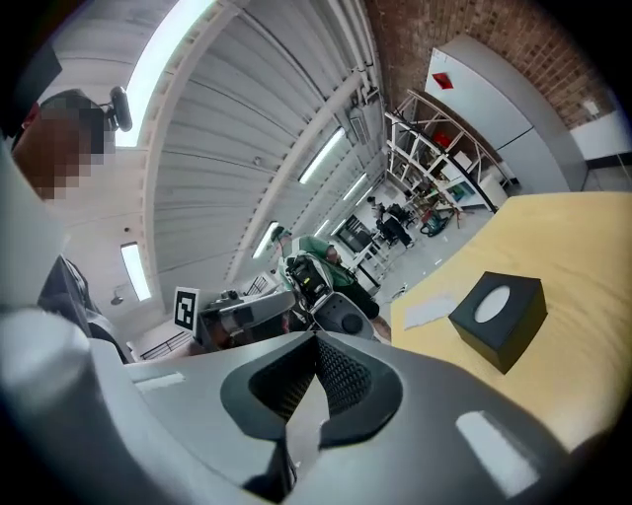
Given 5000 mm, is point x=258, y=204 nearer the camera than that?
yes
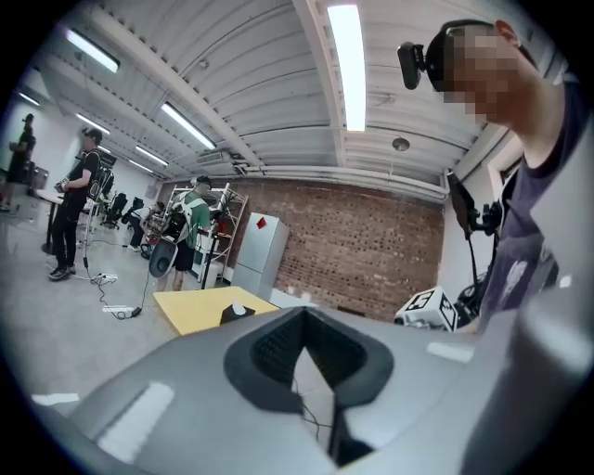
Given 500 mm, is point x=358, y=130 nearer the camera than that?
no
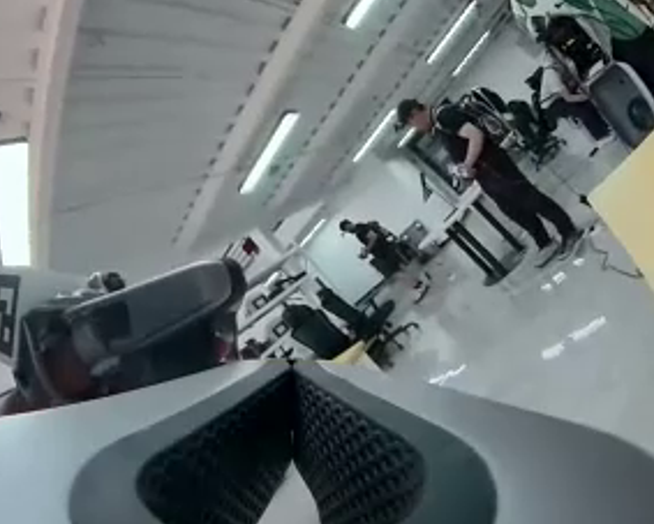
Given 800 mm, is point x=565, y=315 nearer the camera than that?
no
